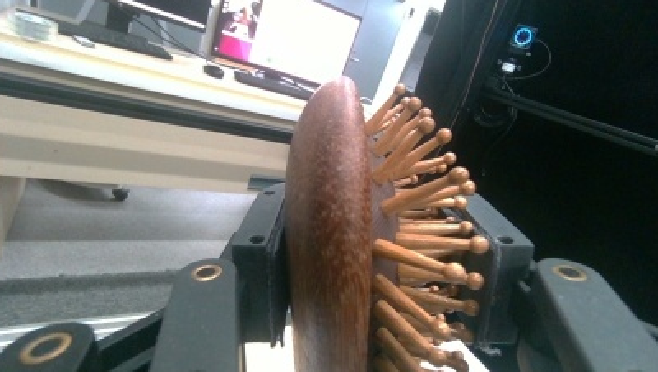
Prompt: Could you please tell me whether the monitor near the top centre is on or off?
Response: The monitor is on, showing a bright screen.

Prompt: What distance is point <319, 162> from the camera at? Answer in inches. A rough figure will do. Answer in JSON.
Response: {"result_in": 3}

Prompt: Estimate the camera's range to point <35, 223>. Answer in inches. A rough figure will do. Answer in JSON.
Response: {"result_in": 55}

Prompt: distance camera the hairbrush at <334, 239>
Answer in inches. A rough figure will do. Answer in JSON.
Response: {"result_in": 3}

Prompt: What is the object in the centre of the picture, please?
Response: A wooden hairbrush

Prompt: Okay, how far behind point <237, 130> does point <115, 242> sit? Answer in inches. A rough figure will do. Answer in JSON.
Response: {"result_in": 18}

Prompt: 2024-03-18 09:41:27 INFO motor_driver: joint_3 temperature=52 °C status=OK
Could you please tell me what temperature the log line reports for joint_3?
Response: The log line reports a temperature of 52 °C for joint_3.

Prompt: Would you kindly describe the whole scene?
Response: A brown wooden brush with round-tipped wooden pins is held between the black jaws of a gripper. Behind it is a pale desk with monitors, keyboards and a mouse, above a grey floor. On the right is a dark area with a small device glowing with a blue ring.

